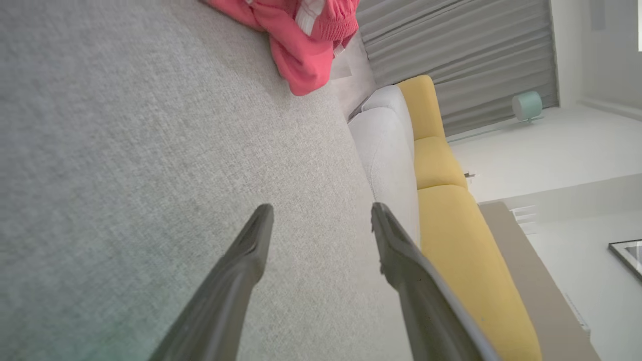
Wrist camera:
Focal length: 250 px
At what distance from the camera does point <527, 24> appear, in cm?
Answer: About 270.3 cm.
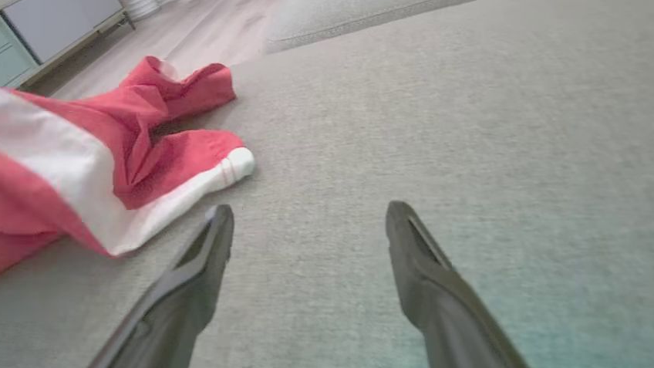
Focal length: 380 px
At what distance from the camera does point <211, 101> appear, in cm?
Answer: About 28.1 cm.
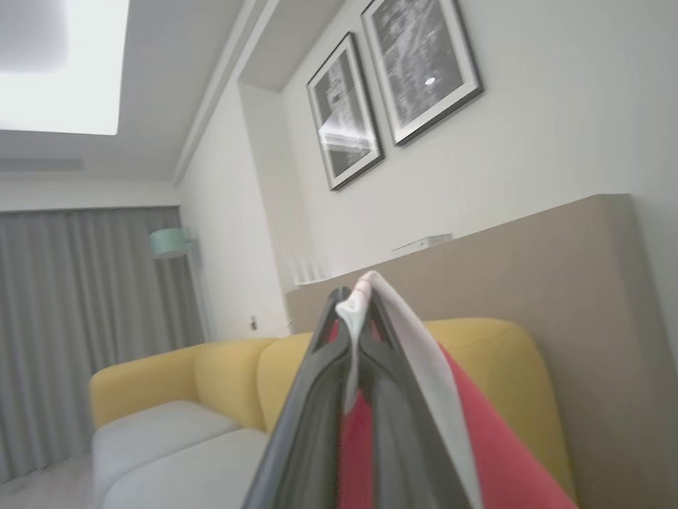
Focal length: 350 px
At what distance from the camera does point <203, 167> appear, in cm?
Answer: About 282.6 cm.
